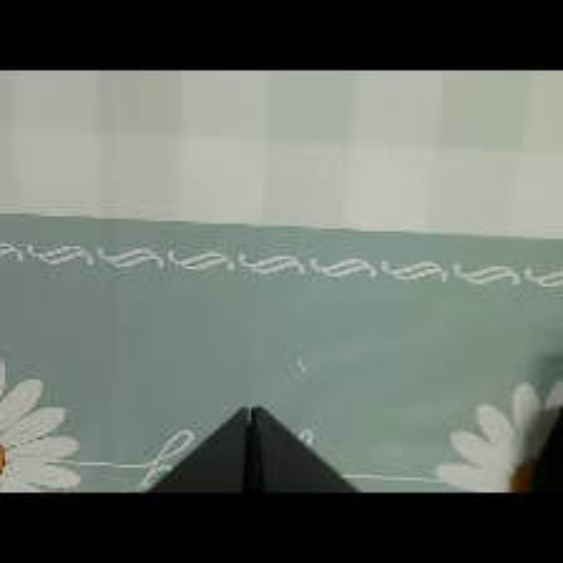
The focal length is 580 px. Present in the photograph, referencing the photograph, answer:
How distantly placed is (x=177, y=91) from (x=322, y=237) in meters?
0.10

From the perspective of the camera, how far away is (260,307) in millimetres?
307

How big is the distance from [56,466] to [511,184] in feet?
0.95

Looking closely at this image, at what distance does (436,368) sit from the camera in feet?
1.02

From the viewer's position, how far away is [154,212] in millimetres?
296

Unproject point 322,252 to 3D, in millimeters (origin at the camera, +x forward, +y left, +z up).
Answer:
(299, -41, 31)

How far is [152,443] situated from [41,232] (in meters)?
0.13

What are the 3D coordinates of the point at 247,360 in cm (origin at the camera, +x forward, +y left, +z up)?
(31.4, -0.2, -2.6)

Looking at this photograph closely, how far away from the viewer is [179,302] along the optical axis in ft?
1.01

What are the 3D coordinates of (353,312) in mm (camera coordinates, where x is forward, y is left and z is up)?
(306, -58, 0)

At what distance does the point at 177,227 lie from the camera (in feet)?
0.98

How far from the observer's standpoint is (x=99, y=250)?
0.992 feet

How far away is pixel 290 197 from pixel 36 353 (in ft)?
0.53

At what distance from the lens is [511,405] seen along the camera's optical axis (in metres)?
0.31

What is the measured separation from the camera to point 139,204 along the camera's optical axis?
295 mm

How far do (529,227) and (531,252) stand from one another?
0.043ft

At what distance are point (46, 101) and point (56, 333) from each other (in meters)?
0.12

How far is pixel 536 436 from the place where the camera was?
1.037 ft
